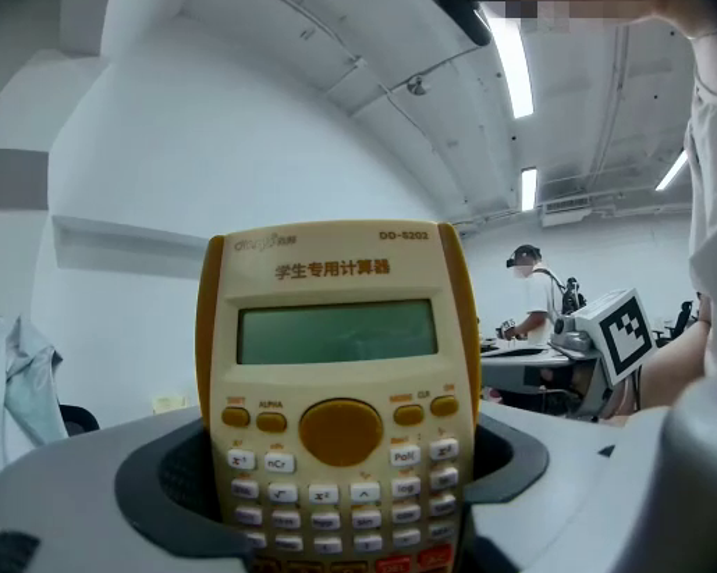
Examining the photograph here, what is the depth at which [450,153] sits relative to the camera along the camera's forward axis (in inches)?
106.26

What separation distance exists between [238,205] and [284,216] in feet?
0.88

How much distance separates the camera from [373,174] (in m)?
2.00

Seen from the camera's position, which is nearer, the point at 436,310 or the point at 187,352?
the point at 436,310

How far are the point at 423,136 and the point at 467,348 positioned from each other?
2897 mm

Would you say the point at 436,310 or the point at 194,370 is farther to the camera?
the point at 194,370

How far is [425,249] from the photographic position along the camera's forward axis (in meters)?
0.07

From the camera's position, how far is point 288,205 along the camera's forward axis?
112.9 cm

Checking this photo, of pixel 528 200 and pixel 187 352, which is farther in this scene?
pixel 528 200

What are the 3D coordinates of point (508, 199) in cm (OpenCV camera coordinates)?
(313.4, -181.3, 373.3)

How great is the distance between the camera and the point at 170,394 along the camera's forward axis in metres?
0.65

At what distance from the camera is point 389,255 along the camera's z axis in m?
0.07

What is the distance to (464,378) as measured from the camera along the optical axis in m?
0.06

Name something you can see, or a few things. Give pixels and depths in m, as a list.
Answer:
- calculator (340, 410): 0.055 m

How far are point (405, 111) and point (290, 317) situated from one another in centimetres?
249.0

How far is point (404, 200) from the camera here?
2.50 metres

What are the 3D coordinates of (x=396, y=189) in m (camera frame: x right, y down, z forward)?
(0.453, -1.149, 2.367)
